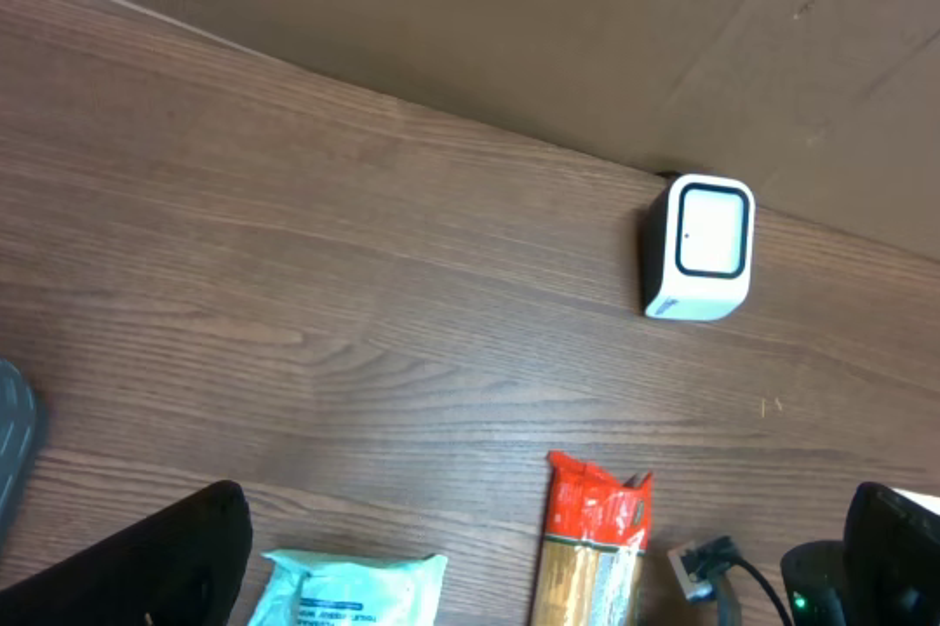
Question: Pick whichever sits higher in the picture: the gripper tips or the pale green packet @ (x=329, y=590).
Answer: The gripper tips

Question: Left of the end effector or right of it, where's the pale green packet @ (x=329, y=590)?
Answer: Left

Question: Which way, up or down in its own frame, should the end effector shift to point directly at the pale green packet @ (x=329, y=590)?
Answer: Down

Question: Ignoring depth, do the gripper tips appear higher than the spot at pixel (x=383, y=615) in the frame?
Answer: Yes

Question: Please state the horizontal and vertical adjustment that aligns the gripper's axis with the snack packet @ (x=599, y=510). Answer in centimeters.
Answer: 5.1 centimeters right; 29.4 centimeters down

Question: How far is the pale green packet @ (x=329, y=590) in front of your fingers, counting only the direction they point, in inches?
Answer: Approximately 8.0 inches

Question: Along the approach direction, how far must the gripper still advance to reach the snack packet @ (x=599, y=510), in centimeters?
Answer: Approximately 29.3 centimeters

